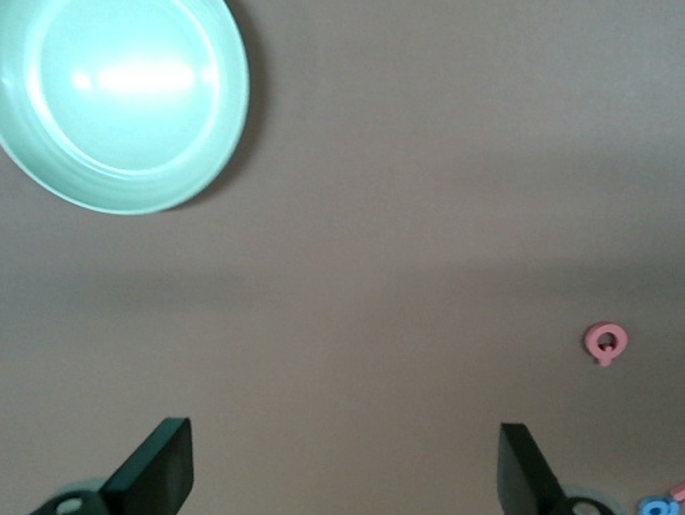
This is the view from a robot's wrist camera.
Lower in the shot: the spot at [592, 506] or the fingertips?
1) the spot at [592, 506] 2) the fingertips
1)
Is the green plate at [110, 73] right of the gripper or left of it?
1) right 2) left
2)
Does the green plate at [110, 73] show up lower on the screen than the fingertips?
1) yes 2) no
2)
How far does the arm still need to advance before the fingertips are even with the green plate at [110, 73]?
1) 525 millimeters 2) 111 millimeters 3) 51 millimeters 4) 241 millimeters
4)
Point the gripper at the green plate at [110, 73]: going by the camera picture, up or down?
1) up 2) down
1)
